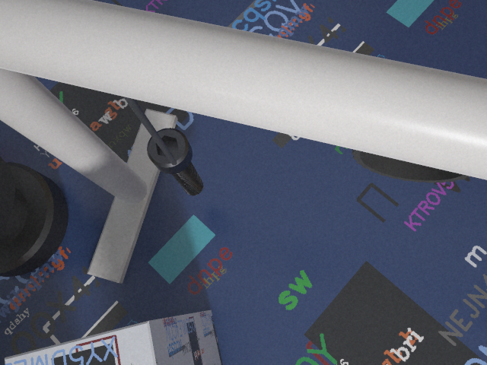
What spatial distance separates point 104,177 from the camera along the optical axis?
29.6cm

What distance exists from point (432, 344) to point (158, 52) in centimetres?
33.0

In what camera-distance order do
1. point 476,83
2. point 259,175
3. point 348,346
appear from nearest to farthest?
1. point 476,83
2. point 348,346
3. point 259,175

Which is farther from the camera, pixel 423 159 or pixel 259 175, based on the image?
pixel 259 175

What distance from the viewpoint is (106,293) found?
1.200 ft

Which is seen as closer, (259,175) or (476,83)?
(476,83)

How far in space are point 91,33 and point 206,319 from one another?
250 mm

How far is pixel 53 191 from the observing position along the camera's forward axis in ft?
1.21

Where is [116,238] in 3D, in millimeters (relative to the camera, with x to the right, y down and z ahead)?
(-111, 49, 366)

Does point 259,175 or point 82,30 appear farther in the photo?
point 259,175

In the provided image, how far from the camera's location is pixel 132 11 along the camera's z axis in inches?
4.75

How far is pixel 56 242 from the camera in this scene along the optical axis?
1.208 ft

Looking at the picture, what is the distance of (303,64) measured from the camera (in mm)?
110

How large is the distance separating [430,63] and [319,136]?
13.61 inches

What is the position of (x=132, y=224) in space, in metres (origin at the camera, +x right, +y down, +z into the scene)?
(-0.098, 0.037, 0.369)

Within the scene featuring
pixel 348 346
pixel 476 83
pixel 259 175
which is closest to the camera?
pixel 476 83

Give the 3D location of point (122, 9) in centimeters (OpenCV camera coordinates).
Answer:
(-3.5, -5.0, 12.1)

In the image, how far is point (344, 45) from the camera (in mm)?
417

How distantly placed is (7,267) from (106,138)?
5.56 inches

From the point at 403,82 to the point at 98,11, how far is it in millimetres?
86

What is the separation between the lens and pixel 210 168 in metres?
0.39

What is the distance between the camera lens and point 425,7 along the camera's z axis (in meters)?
0.42

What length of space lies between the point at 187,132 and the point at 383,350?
25.6 centimetres
